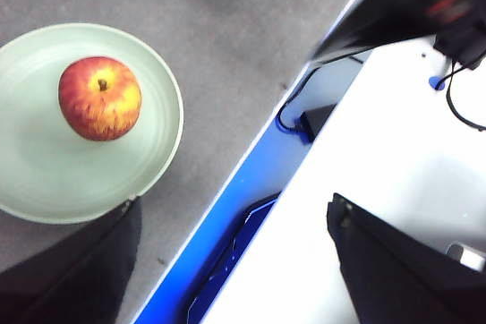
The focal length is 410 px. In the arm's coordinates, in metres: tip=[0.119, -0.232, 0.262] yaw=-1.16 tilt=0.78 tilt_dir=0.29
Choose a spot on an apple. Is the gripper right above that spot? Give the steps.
Apple: at (98, 89)
Going straight down, the gripper lands at: (205, 271)
Offset right in the picture ≈ -0.094 m
Offset up in the picture ≈ 0.139 m
Picture right, in the arm's axes = (cos(yaw), sin(yaw)) = (cos(-1.16), sin(-1.16)) = (0.399, -0.917)
Picture up, in the arm's axes = (-sin(yaw), cos(yaw)) = (0.917, 0.399)
Move = offset right · picture right + offset up · picture up = -0.094 · (0.399, -0.917) + 0.139 · (0.917, 0.399) = (0.090, 0.142) m
New position = tip + move = (0.119, -0.232) + (0.090, 0.142) = (0.209, -0.090) m
Length of the move = √(0.090² + 0.142²) = 0.168 m
Lined up (within 0.02 m)? 0.168 ≥ 0.02, so no
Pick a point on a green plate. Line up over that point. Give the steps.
Green plate: at (23, 157)
Going straight down, the gripper lands at: (205, 271)
Offset right in the picture ≈ -0.170 m
Offset up in the picture ≈ 0.100 m
Picture right, in the arm's axes = (cos(yaw), sin(yaw)) = (cos(-1.16), sin(-1.16)) = (0.399, -0.917)
Picture up, in the arm's axes = (-sin(yaw), cos(yaw)) = (0.917, 0.399)
Move = offset right · picture right + offset up · picture up = -0.170 · (0.399, -0.917) + 0.100 · (0.917, 0.399) = (0.024, 0.196) m
New position = tip + move = (0.119, -0.232) + (0.024, 0.196) = (0.143, -0.036) m
Length of the move = √(0.024² + 0.196²) = 0.197 m
Already lined up (within 0.02 m)? 0.197 ≥ 0.02, so no
